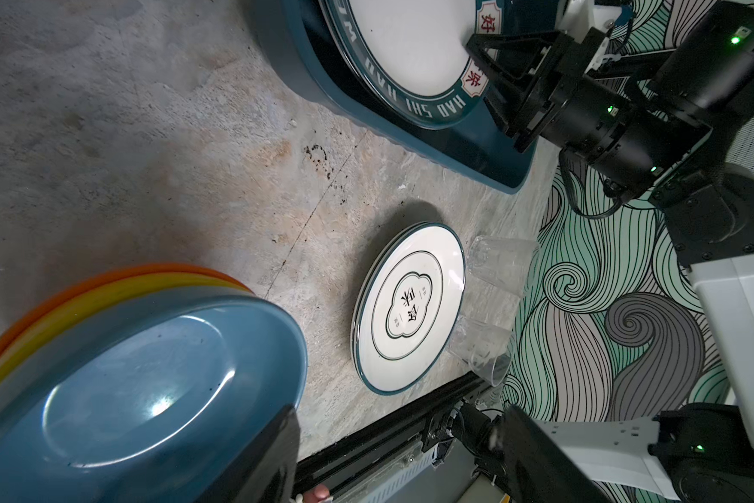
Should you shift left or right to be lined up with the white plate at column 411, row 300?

right

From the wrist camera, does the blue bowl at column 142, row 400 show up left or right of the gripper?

left

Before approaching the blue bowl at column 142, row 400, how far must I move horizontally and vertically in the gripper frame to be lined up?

left by 119 millimetres / down by 30 millimetres

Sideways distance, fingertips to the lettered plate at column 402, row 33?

right by 5 millimetres

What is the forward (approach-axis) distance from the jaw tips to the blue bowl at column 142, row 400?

32 millimetres

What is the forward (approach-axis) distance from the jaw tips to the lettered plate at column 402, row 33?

216 millimetres

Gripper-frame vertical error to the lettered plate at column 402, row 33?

up by 130 millimetres

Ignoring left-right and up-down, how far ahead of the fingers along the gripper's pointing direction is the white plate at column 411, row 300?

235 millimetres

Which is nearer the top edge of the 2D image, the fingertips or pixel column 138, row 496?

the fingertips

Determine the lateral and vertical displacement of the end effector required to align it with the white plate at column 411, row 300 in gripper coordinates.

right by 17 millimetres / down by 123 millimetres

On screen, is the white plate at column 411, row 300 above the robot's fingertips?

yes

